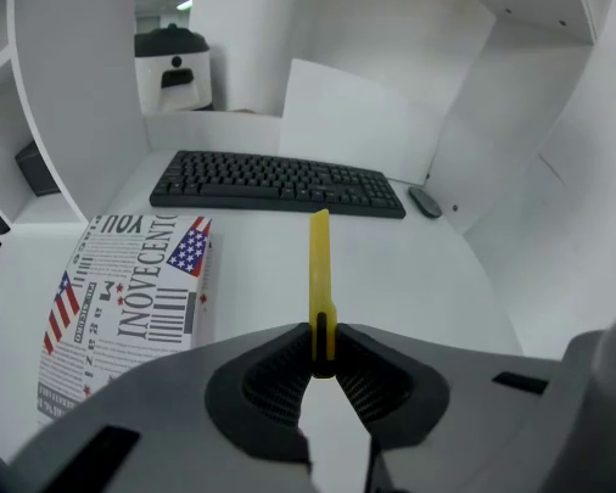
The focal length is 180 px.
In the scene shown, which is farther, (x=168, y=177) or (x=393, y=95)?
(x=393, y=95)

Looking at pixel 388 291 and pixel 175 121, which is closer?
pixel 388 291

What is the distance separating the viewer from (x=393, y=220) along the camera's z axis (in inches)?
12.59

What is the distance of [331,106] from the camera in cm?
30.2

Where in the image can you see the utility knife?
(319, 278)

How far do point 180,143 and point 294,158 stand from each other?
24.7cm

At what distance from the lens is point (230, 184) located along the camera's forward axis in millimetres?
259

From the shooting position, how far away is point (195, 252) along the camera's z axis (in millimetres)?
170

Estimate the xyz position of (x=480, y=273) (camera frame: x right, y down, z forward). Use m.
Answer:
(0.349, 0.061, 0.286)

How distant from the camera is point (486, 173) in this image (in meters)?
0.27

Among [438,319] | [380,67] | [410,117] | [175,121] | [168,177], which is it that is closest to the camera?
[438,319]

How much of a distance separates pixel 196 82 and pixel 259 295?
108.0 cm

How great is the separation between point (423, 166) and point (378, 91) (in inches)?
8.79

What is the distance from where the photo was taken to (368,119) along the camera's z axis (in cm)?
32.4

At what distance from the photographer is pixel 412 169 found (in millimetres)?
405

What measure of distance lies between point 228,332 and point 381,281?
194 mm

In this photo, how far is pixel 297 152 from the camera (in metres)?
0.35

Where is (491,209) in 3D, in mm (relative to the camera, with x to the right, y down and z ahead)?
(380, -70, 275)
